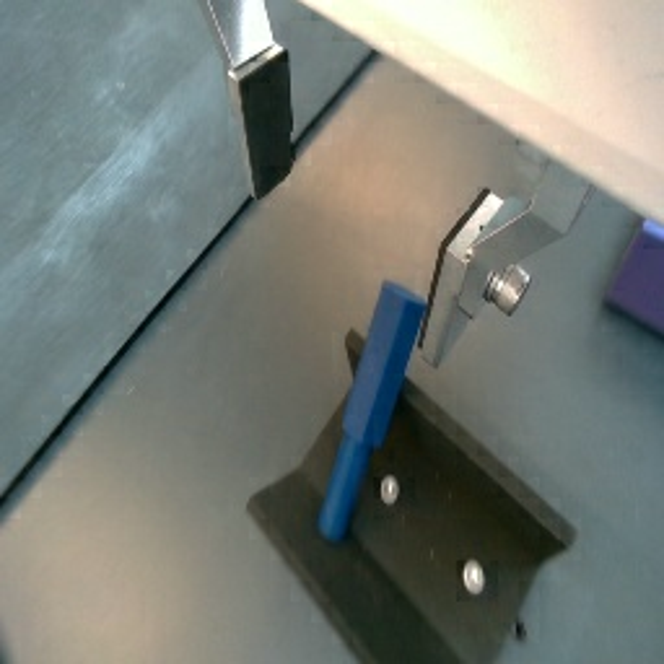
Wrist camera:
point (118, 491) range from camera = 25.7 centimetres
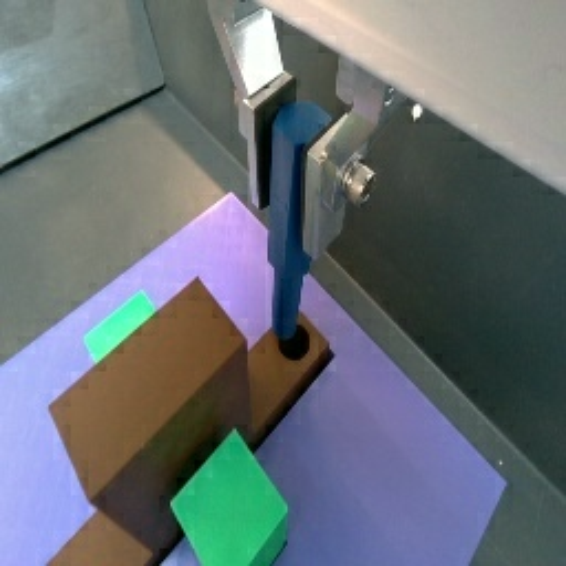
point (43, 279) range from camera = 30.1 centimetres
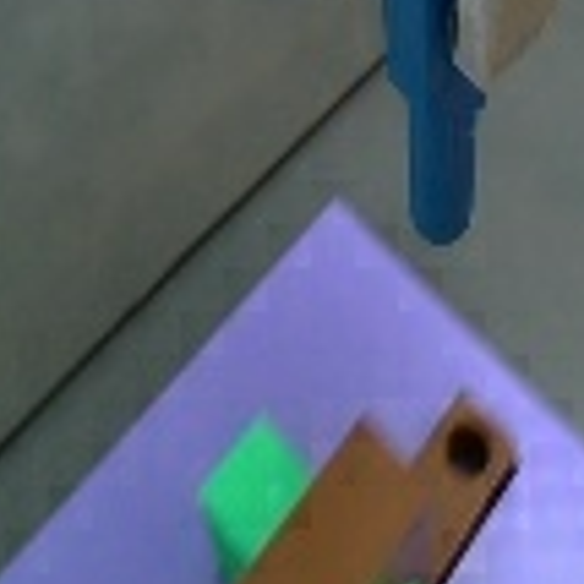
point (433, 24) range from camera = 14.3 centimetres
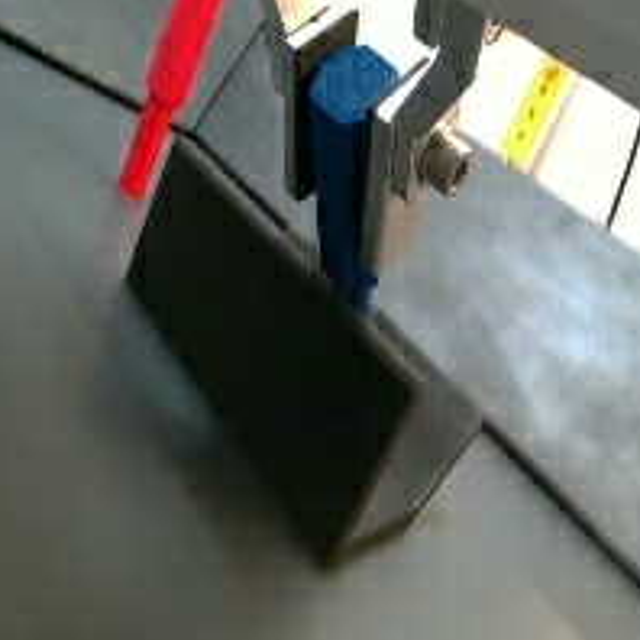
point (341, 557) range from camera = 14.7 centimetres
